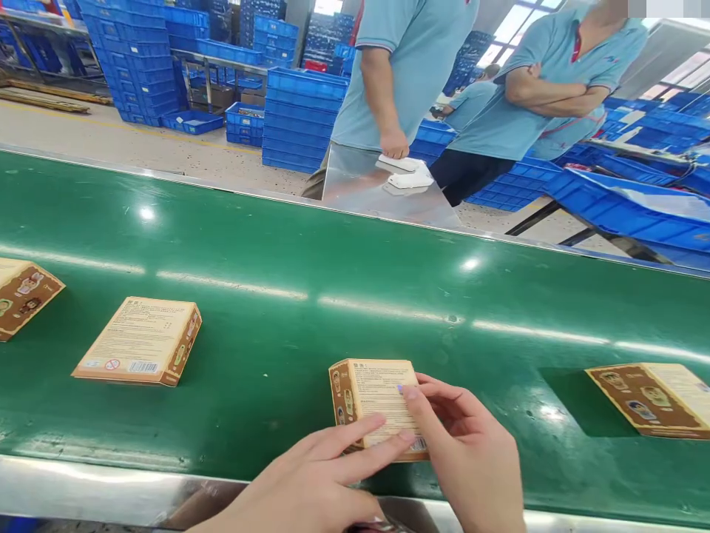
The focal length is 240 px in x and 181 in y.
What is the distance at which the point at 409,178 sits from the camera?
0.87 meters

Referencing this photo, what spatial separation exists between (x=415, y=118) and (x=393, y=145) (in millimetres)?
193

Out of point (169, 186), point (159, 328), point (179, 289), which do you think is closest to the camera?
point (159, 328)

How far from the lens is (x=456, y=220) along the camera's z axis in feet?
2.58

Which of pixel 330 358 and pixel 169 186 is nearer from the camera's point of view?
pixel 330 358

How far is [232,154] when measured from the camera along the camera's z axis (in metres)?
2.06

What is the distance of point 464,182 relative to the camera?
157.5 cm

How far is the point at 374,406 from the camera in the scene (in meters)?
0.23

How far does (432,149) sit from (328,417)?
8.071 ft

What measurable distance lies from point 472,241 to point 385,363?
0.57m

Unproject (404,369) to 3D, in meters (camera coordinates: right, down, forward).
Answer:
(0.049, 0.147, 0.272)

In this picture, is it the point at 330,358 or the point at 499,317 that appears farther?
the point at 499,317

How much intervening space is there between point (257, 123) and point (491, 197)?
2.64 m

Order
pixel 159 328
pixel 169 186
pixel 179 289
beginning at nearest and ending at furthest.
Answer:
pixel 159 328 < pixel 179 289 < pixel 169 186

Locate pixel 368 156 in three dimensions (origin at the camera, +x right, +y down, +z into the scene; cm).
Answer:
(4.0, -61.0, 105.4)

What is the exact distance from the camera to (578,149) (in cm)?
562.1

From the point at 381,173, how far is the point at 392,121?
0.740ft

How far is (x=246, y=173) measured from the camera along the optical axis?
1875 millimetres

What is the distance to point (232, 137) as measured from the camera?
220.9 cm

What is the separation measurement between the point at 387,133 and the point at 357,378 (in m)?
0.99

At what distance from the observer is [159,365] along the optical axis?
0.568 ft

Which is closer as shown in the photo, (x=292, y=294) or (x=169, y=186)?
(x=292, y=294)

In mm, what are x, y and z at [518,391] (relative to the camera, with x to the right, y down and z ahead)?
(221, 235, 399)
